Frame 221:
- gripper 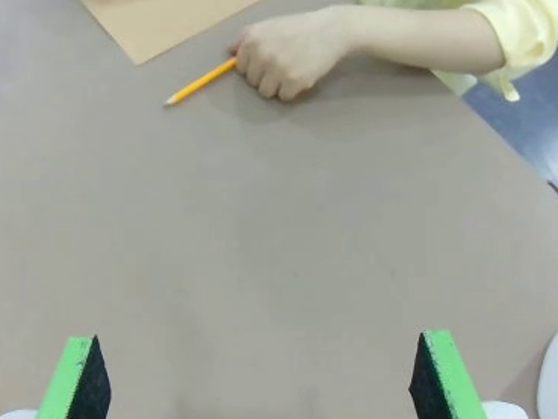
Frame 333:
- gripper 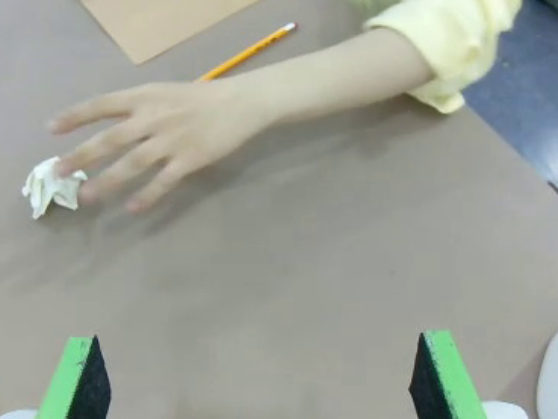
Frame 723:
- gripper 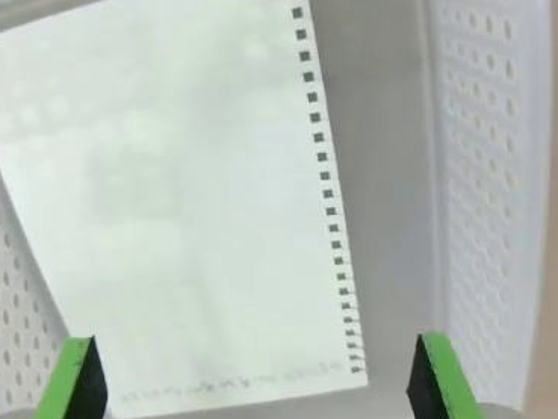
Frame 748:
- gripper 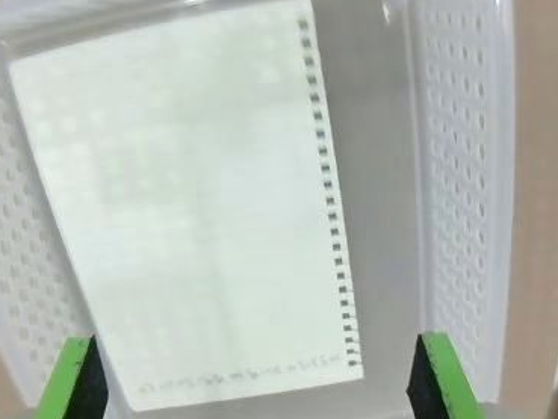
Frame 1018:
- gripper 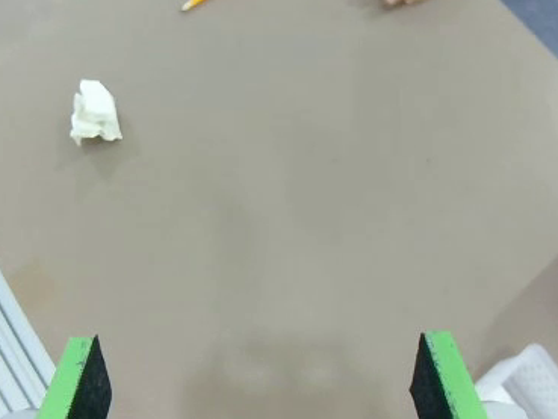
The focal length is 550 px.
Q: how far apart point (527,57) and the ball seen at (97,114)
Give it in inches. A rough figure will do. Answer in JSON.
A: {"answer_in": 18}
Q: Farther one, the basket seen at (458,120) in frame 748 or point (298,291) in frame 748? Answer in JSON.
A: {"answer": "point (298,291) in frame 748"}
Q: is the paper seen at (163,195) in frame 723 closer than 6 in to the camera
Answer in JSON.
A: {"answer": false}
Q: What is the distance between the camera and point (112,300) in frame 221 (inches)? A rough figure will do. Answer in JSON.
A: {"answer_in": 18}
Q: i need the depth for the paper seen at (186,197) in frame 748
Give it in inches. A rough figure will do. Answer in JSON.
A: {"answer_in": 10}
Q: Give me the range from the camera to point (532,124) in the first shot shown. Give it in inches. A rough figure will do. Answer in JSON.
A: {"answer_in": 67}
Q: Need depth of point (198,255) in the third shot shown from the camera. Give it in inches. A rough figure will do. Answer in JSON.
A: {"answer_in": 9}
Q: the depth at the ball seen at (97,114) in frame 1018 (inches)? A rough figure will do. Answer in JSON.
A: {"answer_in": 19}
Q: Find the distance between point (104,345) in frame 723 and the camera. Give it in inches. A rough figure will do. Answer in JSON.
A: {"answer_in": 10}
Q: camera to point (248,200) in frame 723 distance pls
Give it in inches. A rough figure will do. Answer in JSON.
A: {"answer_in": 9}
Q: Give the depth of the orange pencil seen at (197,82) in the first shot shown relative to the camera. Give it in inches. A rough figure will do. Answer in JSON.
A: {"answer_in": 22}
